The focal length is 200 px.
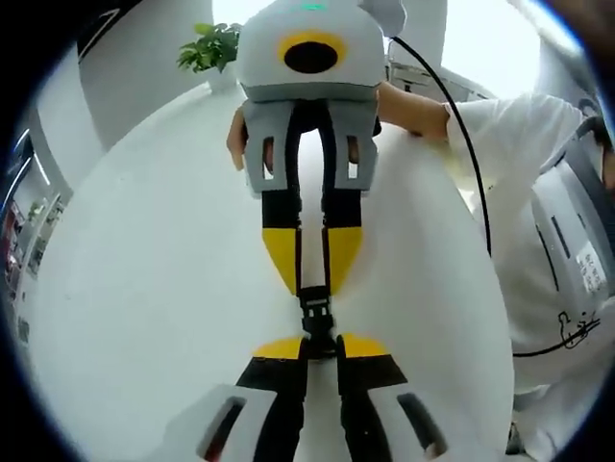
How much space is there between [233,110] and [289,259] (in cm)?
48.0

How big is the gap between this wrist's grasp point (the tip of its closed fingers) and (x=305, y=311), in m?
0.018

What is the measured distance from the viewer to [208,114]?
0.422 meters

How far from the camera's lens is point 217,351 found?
123 mm

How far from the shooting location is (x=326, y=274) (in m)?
0.144

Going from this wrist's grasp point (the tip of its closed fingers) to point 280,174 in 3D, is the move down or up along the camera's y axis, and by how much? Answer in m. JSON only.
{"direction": "up", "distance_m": 0.093}

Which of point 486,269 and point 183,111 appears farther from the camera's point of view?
point 183,111

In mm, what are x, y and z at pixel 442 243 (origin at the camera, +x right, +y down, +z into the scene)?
(124, 2, 173)

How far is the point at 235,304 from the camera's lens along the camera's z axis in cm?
14.6

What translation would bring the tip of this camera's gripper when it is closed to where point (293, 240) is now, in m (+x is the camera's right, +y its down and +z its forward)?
(-0.013, -0.051, 0.011)

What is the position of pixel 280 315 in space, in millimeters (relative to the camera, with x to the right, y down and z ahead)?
(-27, 55, 141)

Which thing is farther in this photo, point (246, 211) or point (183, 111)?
point (183, 111)

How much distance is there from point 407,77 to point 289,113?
1.969 metres

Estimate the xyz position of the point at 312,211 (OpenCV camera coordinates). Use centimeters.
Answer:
(-0.4, -2.9, 19.7)

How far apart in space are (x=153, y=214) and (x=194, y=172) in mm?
87

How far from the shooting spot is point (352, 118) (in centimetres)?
11.0

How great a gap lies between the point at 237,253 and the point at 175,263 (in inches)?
2.81

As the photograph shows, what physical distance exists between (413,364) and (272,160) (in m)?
0.173

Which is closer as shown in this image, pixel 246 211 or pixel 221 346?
pixel 221 346

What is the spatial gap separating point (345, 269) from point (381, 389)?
0.091m

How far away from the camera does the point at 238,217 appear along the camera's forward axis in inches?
7.73

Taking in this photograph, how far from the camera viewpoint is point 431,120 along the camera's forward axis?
0.786 ft

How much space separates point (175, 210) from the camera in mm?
208

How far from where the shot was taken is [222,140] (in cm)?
30.4

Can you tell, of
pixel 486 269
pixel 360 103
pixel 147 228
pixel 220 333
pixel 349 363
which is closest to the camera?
pixel 349 363

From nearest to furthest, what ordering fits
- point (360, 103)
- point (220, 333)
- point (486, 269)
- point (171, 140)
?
1. point (360, 103)
2. point (220, 333)
3. point (486, 269)
4. point (171, 140)

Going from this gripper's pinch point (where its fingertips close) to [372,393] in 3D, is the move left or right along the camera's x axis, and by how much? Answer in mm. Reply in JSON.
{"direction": "right", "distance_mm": 22}
